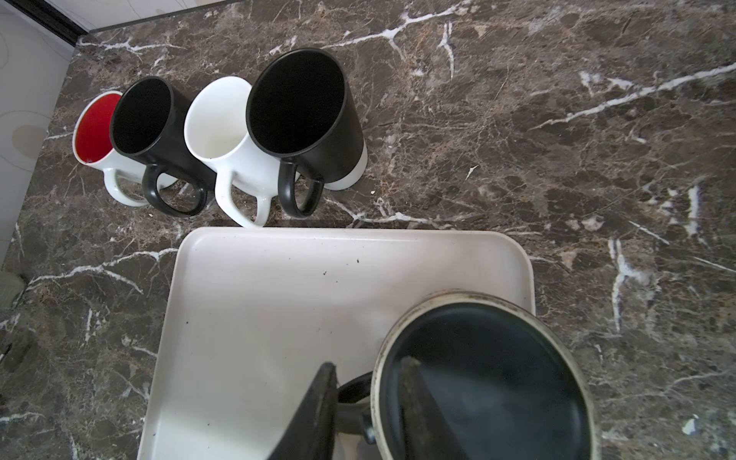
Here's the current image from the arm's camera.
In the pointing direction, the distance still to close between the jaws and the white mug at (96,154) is 249 millimetres.
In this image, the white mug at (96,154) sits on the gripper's left.
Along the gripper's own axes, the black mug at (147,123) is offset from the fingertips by 245 millimetres to the left, 56 millimetres up and 248 millimetres forward.
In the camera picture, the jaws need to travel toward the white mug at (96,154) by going up.
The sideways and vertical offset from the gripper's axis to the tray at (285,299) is 87 millimetres to the left and 102 millimetres down.
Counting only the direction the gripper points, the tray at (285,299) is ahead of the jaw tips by 155 millimetres.
